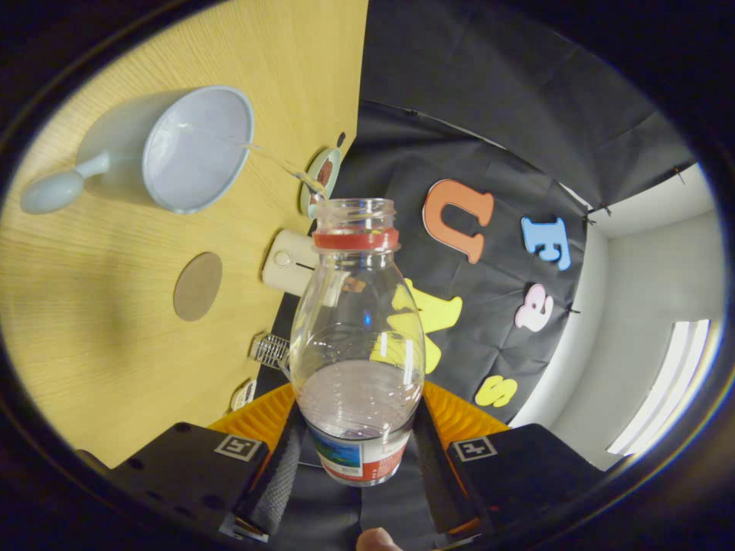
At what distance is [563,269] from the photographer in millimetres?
1078

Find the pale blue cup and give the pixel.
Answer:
(198, 150)

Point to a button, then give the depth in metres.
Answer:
[286,262], 0.507 metres

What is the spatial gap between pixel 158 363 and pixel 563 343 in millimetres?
1794

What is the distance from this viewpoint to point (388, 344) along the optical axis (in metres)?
0.092

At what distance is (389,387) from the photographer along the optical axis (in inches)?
3.60

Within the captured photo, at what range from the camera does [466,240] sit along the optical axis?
95.0 cm

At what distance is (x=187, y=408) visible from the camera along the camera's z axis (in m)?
0.313

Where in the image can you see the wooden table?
(91, 321)

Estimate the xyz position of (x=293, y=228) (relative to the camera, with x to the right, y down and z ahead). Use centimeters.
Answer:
(-19.2, -14.3, 62.7)

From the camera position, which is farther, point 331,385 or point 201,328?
point 201,328

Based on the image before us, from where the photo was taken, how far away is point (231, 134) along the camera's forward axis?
0.385 feet

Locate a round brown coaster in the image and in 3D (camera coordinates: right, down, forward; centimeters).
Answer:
(198, 286), at (-24.3, 1.6, 30.3)

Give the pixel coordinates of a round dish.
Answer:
(321, 177)

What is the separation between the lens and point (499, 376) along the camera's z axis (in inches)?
39.61

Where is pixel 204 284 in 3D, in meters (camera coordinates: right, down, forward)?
(-0.242, 0.013, 0.316)

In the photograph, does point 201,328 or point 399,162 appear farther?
point 399,162

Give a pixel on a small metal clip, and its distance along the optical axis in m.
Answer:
(269, 350), 0.579 m

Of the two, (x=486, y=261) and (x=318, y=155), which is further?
(x=486, y=261)

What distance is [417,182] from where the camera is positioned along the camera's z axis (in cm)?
90.2

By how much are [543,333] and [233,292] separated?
1.373m

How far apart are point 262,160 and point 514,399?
156.6 centimetres
